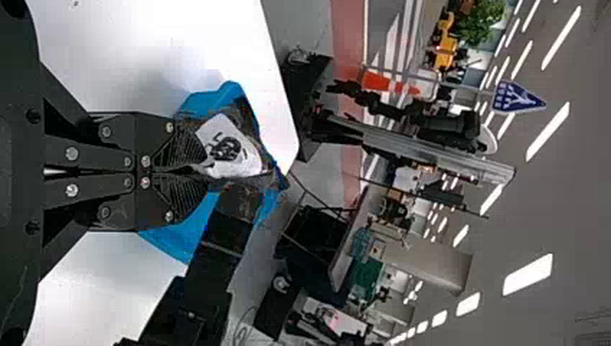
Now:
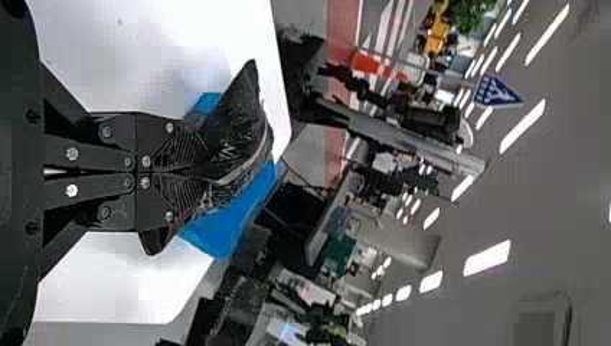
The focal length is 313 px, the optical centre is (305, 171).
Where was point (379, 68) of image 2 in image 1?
[391, 84]
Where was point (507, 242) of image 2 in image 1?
[549, 257]
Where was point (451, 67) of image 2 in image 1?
[464, 81]
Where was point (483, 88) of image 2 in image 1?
[500, 95]
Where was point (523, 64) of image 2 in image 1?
[540, 69]
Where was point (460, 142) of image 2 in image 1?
[483, 148]
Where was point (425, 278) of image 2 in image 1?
[462, 302]
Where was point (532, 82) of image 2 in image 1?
[552, 86]
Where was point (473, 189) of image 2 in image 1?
[502, 201]
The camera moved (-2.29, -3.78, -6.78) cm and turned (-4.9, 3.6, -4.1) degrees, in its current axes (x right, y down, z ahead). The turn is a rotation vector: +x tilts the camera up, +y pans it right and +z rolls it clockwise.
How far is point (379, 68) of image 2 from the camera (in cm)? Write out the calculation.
Same point in image 1: (391, 84)
Lens distortion: small
Corrected for the turn = (391, 84) rotated by (4.9, -3.6, 4.1) degrees = (379, 62)
Parallax in y = 62 - 68 = -6 px, too small to triangulate
Depth: about 395.6 cm
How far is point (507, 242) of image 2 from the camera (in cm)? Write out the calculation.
Same point in image 1: (549, 257)
Lens distortion: small
Corrected for the turn = (549, 257) rotated by (4.9, -3.6, 4.1) degrees = (509, 241)
Parallax in x = 509 - 507 = 2 px, too small to triangulate
Depth: about 391.5 cm
